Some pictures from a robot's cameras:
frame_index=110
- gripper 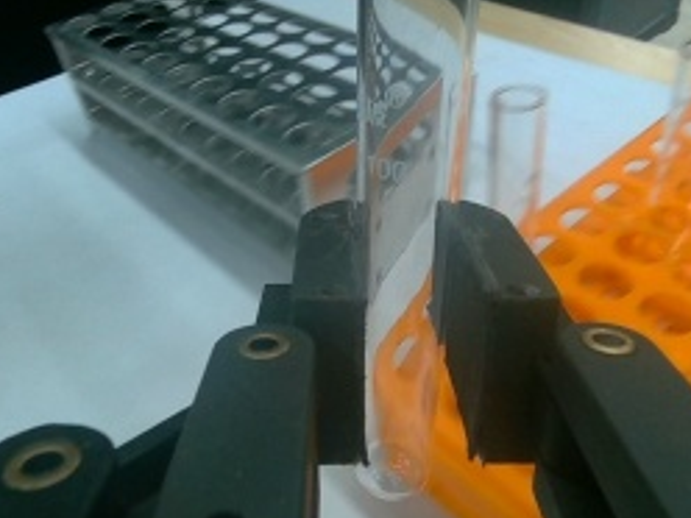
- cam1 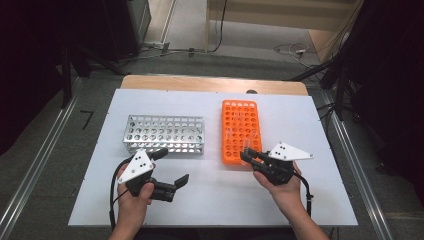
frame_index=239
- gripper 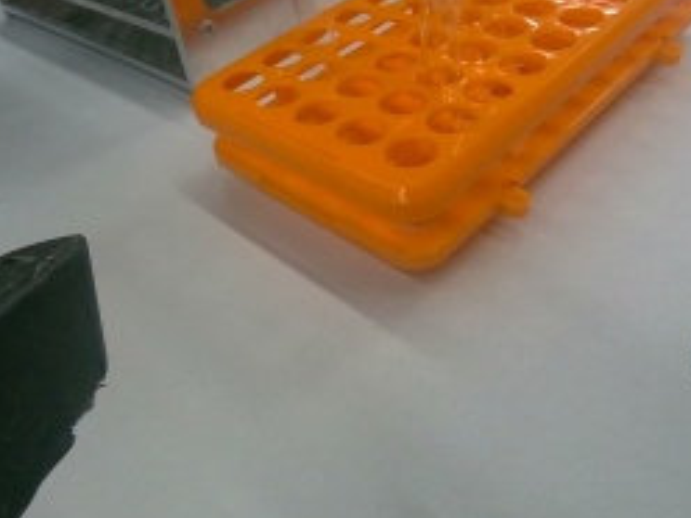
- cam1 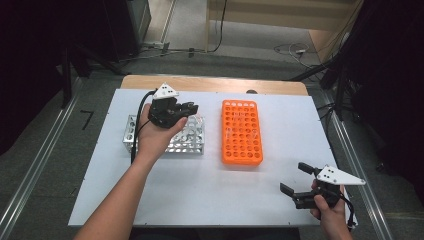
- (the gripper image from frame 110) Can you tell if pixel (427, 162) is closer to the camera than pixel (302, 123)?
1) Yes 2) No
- 1
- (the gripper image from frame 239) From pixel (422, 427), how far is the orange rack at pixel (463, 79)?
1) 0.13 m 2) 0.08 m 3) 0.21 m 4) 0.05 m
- 1
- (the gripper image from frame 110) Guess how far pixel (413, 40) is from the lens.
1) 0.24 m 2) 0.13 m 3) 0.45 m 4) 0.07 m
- 4
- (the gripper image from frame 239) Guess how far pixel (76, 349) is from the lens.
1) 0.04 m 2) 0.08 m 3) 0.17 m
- 2
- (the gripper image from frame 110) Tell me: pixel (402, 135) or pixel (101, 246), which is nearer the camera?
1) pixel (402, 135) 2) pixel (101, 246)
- 1
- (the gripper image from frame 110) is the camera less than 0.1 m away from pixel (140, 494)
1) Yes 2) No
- 1
